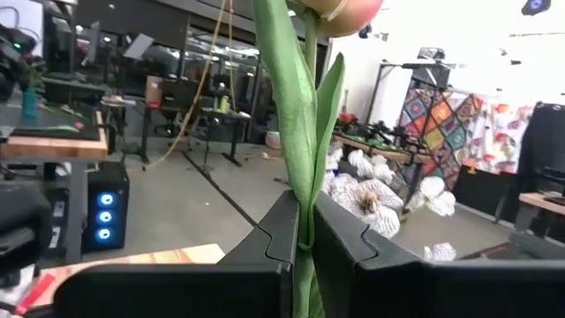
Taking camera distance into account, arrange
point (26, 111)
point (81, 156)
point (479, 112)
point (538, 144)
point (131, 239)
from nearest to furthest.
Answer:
point (81, 156) < point (26, 111) < point (131, 239) < point (538, 144) < point (479, 112)

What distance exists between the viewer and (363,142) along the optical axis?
3.167 metres

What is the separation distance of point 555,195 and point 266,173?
3.028m

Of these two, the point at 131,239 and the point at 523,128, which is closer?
the point at 131,239

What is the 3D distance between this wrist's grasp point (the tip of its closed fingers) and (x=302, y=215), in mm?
14

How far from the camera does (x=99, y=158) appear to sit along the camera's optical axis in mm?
1184

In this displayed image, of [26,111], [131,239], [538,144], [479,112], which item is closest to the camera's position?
[26,111]

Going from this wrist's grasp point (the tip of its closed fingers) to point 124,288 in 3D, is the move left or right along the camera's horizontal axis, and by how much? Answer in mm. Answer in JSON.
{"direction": "left", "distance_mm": 29}

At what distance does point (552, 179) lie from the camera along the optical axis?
2242 millimetres

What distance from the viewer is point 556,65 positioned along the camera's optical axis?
11.915 ft

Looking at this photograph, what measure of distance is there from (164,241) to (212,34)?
339.4 cm

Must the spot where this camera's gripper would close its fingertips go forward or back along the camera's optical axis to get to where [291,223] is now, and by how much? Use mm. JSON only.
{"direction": "back", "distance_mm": 32}

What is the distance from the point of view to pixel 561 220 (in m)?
2.010

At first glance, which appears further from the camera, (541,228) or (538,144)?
(538,144)

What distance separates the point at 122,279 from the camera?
0.111 feet

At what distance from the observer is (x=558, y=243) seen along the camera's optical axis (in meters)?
2.020

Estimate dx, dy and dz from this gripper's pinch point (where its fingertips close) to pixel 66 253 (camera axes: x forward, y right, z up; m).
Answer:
(1.128, -0.943, -0.404)

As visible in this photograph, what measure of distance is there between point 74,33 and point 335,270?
440.9cm

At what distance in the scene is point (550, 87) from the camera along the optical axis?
3.645m

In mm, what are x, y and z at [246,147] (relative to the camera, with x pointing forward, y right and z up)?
(5034, -594, 143)

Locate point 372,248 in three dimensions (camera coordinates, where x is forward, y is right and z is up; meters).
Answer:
(0.064, 0.021, -0.021)

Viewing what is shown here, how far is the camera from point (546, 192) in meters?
2.231

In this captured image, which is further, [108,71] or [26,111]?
[108,71]

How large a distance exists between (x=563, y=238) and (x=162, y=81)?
12.666 feet

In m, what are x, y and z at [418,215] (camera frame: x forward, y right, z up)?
(3.548, 1.715, -0.743)

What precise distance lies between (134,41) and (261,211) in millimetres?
2706

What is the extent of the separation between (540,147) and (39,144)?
4654 millimetres
